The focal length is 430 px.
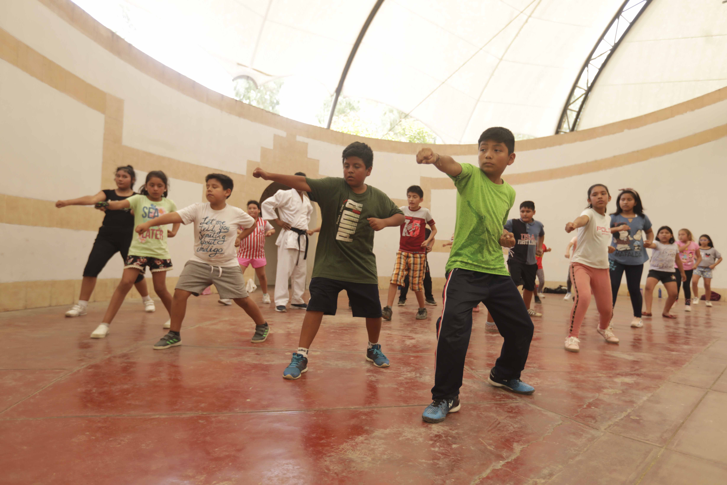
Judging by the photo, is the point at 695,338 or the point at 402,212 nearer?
the point at 402,212

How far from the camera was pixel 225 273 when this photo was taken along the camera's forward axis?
360cm

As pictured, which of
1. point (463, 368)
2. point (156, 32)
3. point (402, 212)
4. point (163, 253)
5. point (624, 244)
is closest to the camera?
point (463, 368)

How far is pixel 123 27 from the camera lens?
7.77m

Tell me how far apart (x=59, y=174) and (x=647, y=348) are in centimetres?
683

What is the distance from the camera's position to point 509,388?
2.51 metres

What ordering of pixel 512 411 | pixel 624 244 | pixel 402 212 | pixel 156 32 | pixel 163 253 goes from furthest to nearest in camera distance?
pixel 156 32, pixel 624 244, pixel 163 253, pixel 402 212, pixel 512 411

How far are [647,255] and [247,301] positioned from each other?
4580 mm

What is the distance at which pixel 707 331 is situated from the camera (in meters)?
5.03

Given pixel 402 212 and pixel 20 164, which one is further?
pixel 20 164

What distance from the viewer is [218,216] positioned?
11.9 feet

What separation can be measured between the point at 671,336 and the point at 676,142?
7093 millimetres

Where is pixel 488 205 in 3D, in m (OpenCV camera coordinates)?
(0.68, -0.20, 2.34)

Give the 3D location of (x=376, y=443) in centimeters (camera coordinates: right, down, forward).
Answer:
(5, 80, 171)

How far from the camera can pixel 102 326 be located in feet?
11.9

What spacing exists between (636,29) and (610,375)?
51.8 feet

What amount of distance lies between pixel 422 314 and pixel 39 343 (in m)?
3.90

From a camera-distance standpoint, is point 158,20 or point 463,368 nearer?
point 463,368

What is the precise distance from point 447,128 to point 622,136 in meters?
5.42

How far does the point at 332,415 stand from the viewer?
200 centimetres

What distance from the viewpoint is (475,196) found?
2.33 m

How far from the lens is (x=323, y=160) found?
10.1 meters

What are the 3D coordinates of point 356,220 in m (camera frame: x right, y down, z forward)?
(-0.05, -0.15, 2.89)
